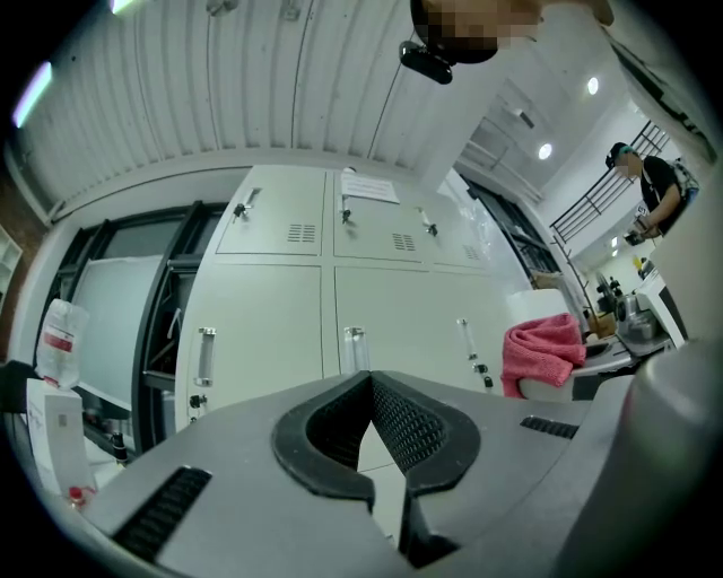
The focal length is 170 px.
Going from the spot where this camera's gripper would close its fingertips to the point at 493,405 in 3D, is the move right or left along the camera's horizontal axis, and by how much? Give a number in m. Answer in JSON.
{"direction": "right", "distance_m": 0.045}

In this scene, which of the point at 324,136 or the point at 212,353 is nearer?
the point at 212,353

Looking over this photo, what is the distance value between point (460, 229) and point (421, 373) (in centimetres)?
57.4

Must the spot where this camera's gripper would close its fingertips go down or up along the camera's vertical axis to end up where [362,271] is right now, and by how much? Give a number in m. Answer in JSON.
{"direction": "up", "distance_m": 0.092}

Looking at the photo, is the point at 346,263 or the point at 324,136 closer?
the point at 346,263

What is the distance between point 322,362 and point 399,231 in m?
0.418

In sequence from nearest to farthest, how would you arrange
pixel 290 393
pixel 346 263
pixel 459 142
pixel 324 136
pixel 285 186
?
pixel 290 393 < pixel 346 263 < pixel 285 186 < pixel 459 142 < pixel 324 136

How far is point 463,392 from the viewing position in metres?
0.067

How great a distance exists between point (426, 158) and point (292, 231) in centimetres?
159.3

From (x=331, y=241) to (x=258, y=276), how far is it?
194 mm

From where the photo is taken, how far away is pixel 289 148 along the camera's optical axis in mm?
1223

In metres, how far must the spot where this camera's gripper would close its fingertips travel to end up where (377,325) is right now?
0.241

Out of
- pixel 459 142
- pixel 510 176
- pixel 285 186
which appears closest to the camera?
pixel 285 186

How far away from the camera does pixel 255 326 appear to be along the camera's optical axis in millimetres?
285

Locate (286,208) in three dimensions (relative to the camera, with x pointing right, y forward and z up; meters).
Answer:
(-0.226, 0.440, 0.230)

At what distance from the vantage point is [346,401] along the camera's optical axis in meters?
0.076

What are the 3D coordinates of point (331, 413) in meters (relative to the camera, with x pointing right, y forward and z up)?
(-0.015, 0.066, -0.057)

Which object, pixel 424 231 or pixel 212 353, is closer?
pixel 212 353

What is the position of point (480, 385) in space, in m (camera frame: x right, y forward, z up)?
(0.280, 0.335, -0.237)

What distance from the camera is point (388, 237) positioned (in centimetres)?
48.0

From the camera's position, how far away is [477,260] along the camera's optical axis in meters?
0.556

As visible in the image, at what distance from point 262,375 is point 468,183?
4.335 meters

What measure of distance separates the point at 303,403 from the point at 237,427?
0.028 metres

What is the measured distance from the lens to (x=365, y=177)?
2.026 feet

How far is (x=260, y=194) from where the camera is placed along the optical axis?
0.443m

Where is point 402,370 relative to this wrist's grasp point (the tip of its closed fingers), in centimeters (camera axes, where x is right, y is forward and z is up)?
(6.7, 20.5, -11.1)

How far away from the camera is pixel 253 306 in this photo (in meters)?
0.301
